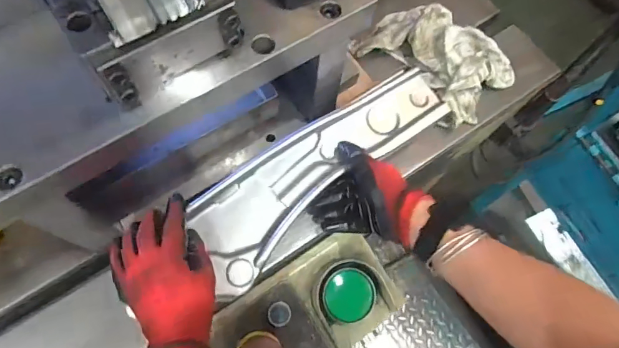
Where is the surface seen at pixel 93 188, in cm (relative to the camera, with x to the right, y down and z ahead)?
(-21.9, 1.5, 43.1)

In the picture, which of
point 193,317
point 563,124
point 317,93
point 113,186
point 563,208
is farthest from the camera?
point 563,208

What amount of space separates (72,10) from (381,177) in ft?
1.057

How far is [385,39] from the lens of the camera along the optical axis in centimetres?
64.1

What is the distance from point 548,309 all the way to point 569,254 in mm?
1293

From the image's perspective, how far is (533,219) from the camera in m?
1.479

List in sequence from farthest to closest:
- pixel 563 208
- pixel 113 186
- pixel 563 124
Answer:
pixel 563 208 → pixel 563 124 → pixel 113 186

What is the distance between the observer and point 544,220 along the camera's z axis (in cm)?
144.5

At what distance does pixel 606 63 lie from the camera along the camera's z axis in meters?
0.724

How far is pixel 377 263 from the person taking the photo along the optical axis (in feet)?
1.889

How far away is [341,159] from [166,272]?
233 millimetres

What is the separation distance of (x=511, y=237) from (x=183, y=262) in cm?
140.2

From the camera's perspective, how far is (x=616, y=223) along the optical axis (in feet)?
2.687

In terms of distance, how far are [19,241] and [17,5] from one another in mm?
277

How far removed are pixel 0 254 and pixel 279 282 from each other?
33.1cm

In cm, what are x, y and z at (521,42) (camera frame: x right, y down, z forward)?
(34.5, -21.4, 69.2)

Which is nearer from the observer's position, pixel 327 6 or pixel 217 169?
pixel 327 6

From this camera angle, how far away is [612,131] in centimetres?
95.7

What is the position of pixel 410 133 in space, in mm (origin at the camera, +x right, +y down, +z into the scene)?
(124, -50, 524)

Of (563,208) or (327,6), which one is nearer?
(327,6)

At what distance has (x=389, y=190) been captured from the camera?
0.453 meters

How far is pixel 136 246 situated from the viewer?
1.423ft

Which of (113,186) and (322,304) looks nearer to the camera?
(113,186)
